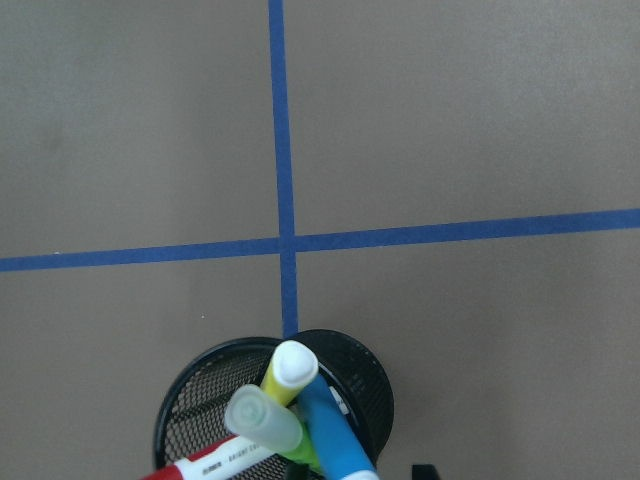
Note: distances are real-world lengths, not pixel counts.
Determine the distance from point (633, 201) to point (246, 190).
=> 21.5 centimetres
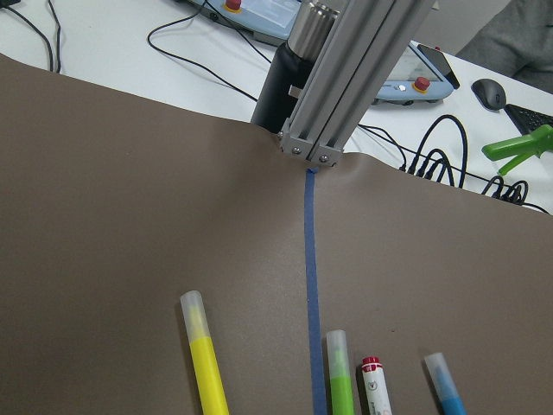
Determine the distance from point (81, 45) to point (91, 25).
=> 6.2 centimetres
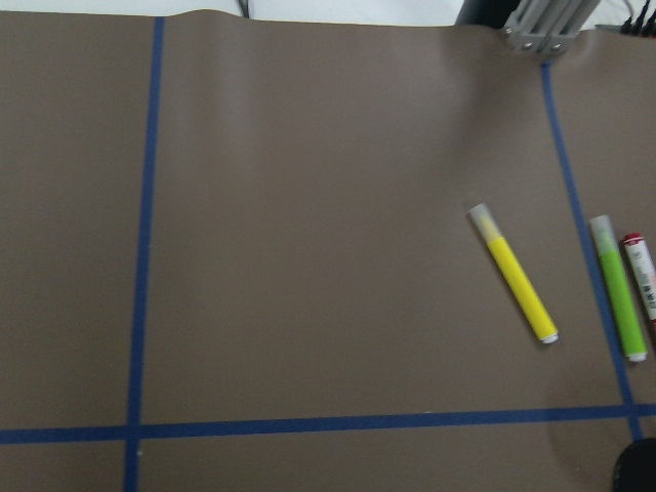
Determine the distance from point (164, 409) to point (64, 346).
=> 9.4 centimetres
